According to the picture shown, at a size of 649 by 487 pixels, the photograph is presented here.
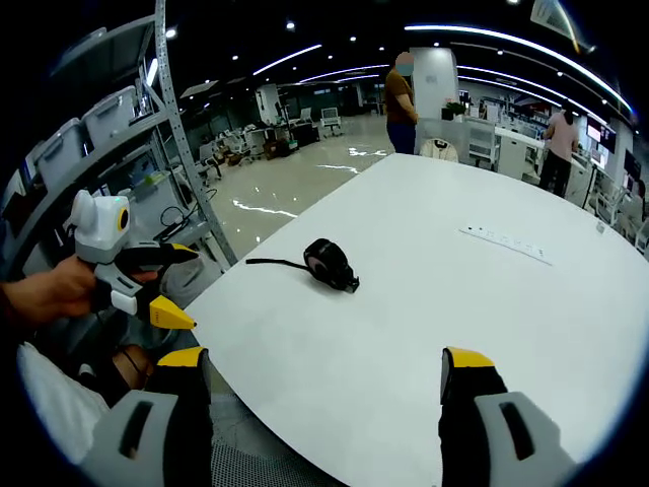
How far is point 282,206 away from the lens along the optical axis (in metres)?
2.531

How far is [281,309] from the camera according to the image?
387 mm

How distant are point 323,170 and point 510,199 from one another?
293.4cm

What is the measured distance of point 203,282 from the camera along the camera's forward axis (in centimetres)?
111.8

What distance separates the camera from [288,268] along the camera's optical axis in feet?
1.557

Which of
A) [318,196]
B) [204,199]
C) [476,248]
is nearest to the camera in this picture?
[476,248]

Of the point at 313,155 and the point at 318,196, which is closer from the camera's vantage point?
the point at 318,196

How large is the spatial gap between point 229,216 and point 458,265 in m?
2.769

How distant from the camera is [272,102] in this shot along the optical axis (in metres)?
5.006

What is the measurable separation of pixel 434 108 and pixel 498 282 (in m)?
5.568

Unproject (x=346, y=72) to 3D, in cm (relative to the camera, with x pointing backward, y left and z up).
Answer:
(-479.7, -51.5, 532.2)

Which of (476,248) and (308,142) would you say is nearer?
(476,248)

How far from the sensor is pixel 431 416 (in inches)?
7.86

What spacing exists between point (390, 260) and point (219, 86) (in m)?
6.853

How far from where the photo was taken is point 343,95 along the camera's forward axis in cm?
532.0

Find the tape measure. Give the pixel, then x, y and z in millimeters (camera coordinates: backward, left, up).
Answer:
(330, 264), at (-372, -2, -24)

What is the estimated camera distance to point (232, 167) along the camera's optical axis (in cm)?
455.9

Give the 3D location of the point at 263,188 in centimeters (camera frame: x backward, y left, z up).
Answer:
(-311.8, 101.8, 95.9)
